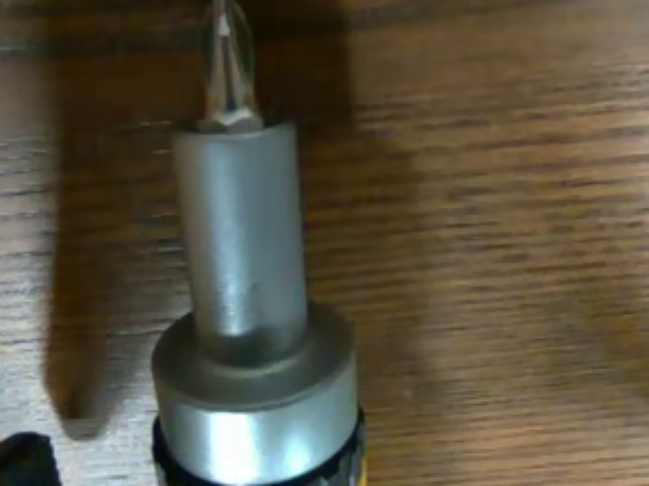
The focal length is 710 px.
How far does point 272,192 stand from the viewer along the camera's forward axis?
0.067 meters

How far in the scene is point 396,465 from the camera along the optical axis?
0.347 feet

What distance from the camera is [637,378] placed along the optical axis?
9.3 cm

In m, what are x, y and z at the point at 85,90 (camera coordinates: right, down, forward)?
(-0.025, -0.016, 0.076)

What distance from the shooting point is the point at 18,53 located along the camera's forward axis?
7.4cm

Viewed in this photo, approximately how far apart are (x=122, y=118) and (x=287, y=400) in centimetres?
3.5

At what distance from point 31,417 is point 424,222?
6.4cm

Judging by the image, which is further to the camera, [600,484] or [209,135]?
[600,484]

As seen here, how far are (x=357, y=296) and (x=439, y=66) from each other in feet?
0.102

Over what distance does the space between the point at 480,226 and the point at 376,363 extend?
25mm

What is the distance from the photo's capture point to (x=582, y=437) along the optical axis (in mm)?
101

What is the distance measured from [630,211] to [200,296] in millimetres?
49

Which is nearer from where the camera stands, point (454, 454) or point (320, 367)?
point (320, 367)

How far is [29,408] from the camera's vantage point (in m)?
0.103

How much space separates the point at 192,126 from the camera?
0.219 ft

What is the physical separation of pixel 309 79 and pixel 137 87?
0.018m

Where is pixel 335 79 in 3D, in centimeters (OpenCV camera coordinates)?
(0.1, -1.7, 7.3)

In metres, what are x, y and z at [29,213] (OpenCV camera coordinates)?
(-0.034, -0.003, 0.085)

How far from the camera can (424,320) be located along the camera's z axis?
0.296 ft

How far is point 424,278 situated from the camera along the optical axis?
0.086 metres
